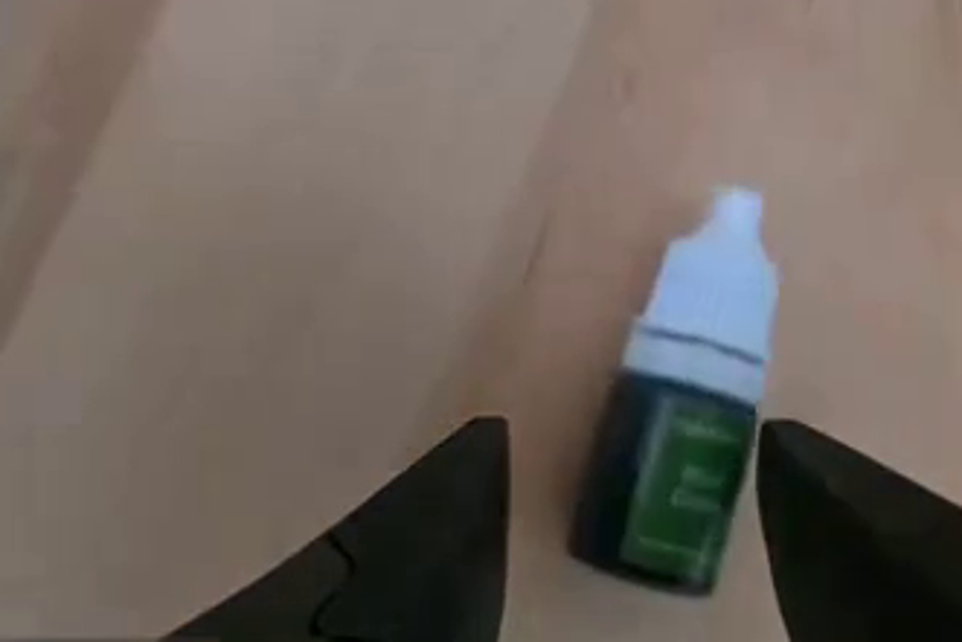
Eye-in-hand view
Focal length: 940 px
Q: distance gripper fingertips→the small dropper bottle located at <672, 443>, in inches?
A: 0.2 inches
